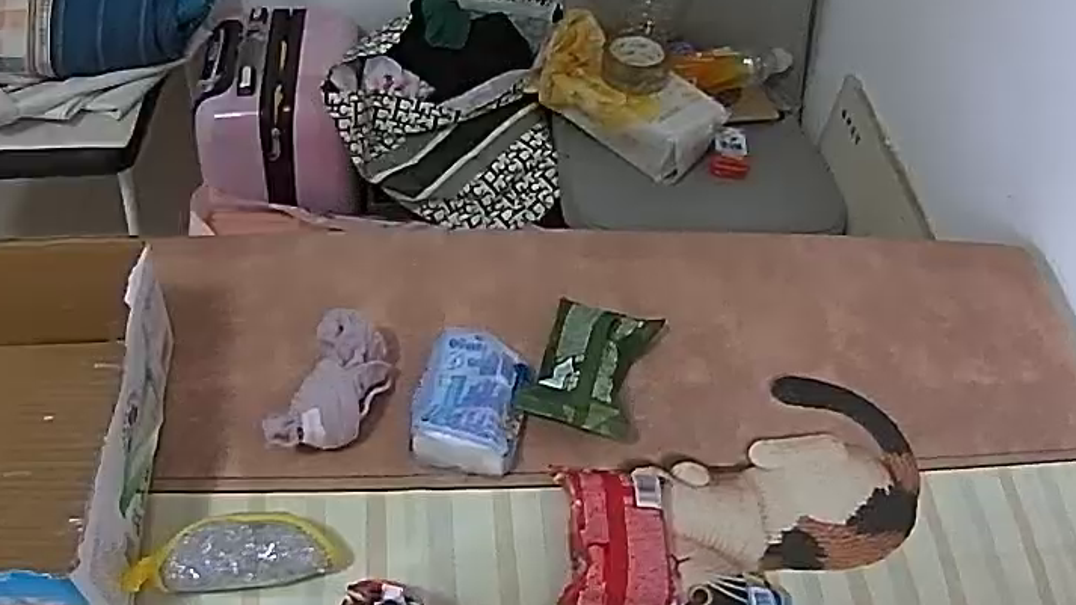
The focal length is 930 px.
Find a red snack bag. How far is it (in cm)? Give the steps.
Pixel: (624, 568)
Edge pixels: (571, 544), (669, 542)
Size in the image = √((669 − 571)² + (544 − 542)²) = 98 px
Actual size ≈ 6.2 cm
Depth = focal length × actual size / size in the image = 930 × 6.2 / 98 = 58.8 cm
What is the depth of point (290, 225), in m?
1.221
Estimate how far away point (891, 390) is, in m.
0.724
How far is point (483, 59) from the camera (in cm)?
132.6
